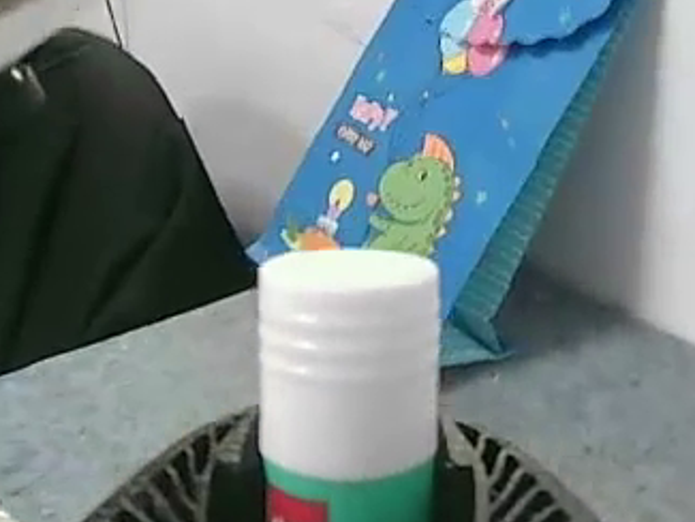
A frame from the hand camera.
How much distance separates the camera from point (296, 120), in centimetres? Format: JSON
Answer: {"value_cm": 87.6}
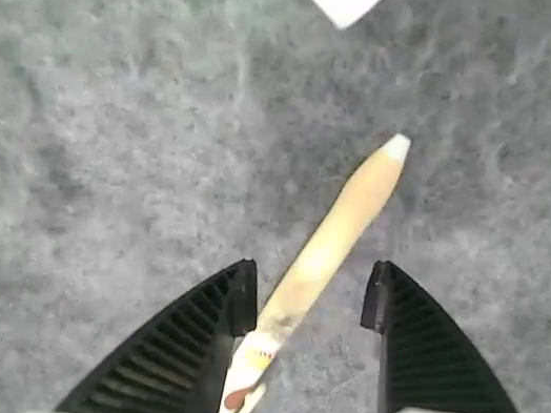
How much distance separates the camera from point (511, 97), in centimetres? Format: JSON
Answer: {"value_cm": 11.6}
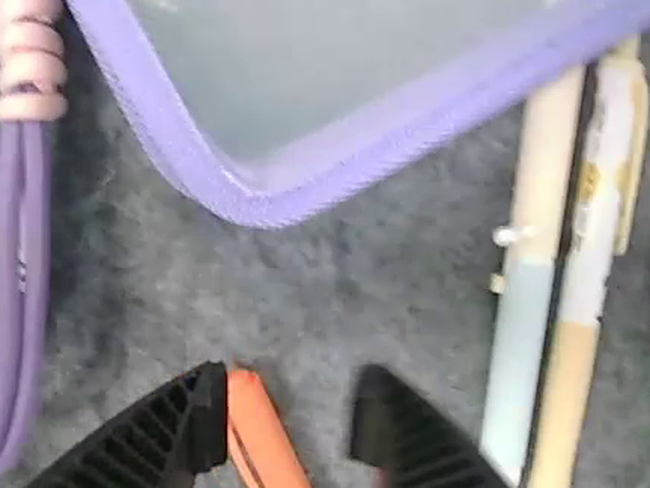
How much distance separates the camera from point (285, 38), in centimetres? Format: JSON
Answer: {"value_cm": 17.5}
